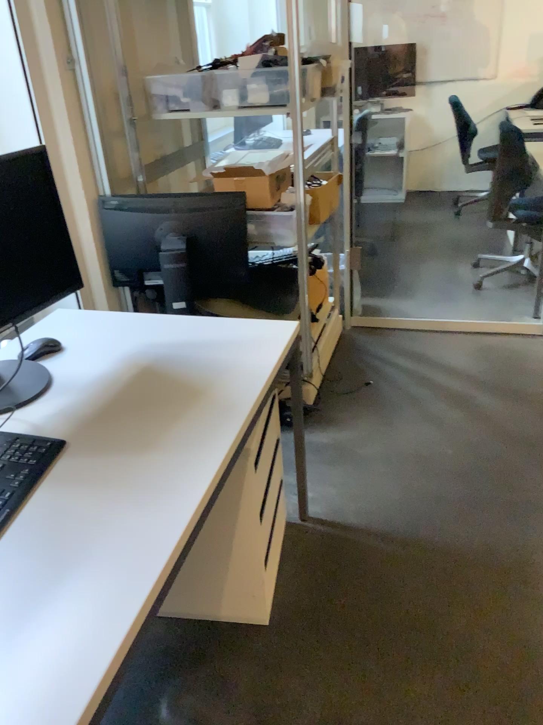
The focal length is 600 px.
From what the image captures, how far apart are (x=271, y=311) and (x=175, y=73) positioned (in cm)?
112

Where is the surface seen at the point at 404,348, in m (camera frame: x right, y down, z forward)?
(0.69, -0.03, 3.11)

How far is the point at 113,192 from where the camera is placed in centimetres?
246

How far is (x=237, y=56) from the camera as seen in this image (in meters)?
2.33

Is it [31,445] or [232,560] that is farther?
[232,560]

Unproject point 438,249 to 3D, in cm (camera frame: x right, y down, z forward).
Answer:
(123, -77, 443)

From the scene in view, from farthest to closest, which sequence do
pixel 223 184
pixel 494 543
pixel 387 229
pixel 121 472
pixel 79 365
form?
pixel 387 229 → pixel 223 184 → pixel 494 543 → pixel 79 365 → pixel 121 472

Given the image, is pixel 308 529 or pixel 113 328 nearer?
pixel 113 328

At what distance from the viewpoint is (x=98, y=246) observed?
7.73 ft

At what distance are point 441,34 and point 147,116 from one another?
1331 millimetres

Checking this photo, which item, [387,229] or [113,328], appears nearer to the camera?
[113,328]

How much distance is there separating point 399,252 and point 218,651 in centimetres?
336

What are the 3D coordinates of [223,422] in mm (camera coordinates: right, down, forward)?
(-100, 144, 1290)

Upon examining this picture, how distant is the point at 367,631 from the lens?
1642 millimetres

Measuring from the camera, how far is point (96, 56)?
2.30 metres

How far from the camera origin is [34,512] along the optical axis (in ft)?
3.51

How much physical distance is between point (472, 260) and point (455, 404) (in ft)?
6.28

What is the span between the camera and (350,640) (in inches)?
63.9

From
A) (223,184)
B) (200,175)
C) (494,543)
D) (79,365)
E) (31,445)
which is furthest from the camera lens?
(200,175)

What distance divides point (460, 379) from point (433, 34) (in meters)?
1.53

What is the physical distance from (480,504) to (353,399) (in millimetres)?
817

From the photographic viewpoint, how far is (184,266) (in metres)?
2.36

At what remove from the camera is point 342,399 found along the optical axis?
2725 mm
